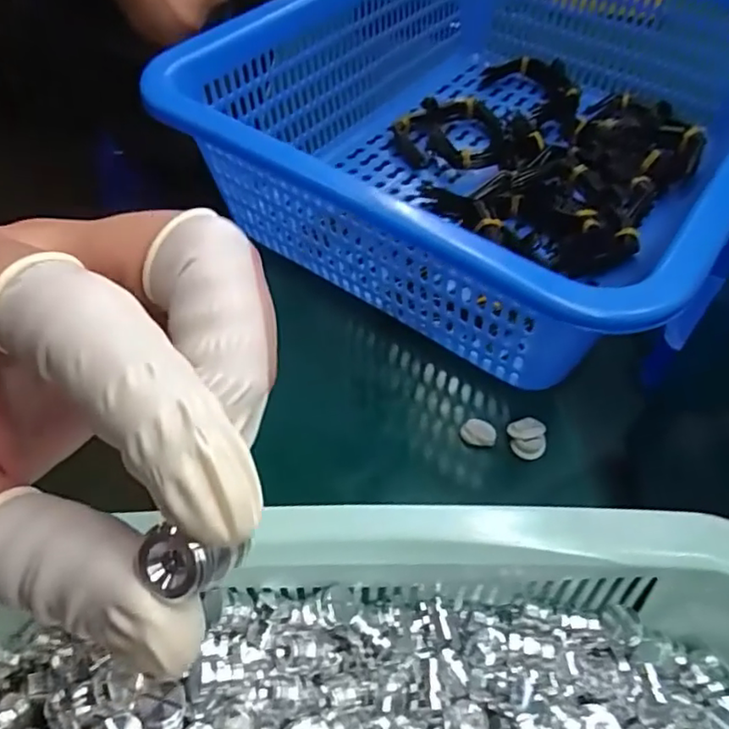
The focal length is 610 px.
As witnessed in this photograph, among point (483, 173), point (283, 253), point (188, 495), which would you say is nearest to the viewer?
point (188, 495)

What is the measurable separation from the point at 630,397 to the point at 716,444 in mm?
57

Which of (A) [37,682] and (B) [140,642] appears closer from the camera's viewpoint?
(B) [140,642]

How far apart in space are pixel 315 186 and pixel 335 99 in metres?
0.254

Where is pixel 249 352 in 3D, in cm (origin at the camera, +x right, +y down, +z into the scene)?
(-2.1, -0.2, 11.2)

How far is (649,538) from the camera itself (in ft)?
0.729

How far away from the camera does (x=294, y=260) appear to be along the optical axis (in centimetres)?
45.4

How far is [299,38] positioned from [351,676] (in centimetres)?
44.8

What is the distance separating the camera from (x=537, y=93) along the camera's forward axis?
616mm

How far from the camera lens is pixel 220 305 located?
0.112 m

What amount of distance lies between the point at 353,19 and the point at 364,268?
268 mm

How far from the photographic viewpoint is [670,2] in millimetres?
539

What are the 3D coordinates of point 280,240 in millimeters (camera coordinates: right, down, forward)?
(-61, -90, 437)

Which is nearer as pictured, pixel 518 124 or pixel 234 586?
pixel 234 586

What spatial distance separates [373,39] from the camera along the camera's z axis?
549 millimetres

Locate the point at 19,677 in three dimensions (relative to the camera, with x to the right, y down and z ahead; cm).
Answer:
(-12.3, 11.1, 22.1)

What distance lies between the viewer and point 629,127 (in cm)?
54.5

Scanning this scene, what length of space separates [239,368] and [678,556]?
0.600 ft

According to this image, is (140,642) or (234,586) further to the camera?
(234,586)

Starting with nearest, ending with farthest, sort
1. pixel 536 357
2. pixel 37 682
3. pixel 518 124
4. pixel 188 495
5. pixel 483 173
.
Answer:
1. pixel 188 495
2. pixel 37 682
3. pixel 536 357
4. pixel 483 173
5. pixel 518 124

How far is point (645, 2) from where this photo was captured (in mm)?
547

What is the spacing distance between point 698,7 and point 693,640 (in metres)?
0.539

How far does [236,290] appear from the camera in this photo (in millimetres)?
113
